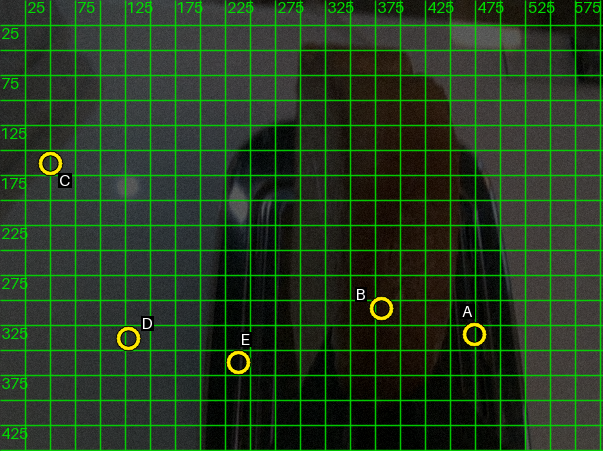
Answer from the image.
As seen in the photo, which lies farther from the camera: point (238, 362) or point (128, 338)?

point (128, 338)

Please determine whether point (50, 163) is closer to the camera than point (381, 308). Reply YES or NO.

NO

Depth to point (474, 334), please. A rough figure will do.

236 mm

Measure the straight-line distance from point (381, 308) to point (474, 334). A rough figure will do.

187 mm

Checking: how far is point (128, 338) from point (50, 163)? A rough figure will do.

180 mm

